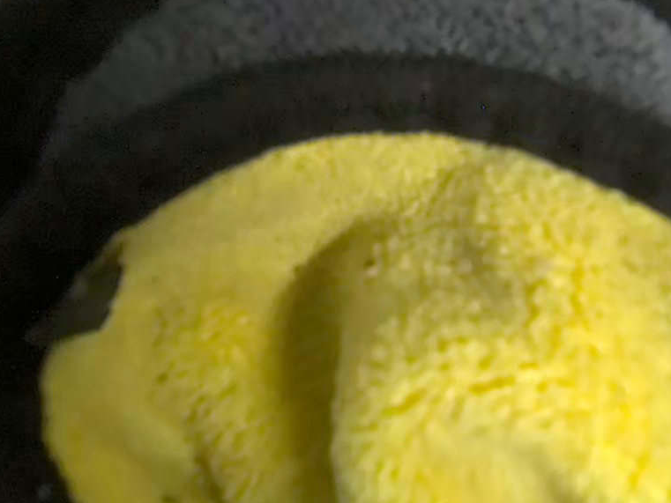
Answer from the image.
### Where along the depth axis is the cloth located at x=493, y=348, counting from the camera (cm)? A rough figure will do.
The cloth located at x=493, y=348 sits about 5 centimeters away.

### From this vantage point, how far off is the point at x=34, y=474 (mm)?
It's roughly 74 millimeters from the lens.

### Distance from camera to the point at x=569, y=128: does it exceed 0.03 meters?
Yes

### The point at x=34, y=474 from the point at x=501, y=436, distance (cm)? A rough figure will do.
approx 5 centimeters

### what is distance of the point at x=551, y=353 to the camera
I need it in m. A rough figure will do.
Depth: 0.05 meters.

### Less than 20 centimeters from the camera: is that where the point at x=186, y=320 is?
Yes

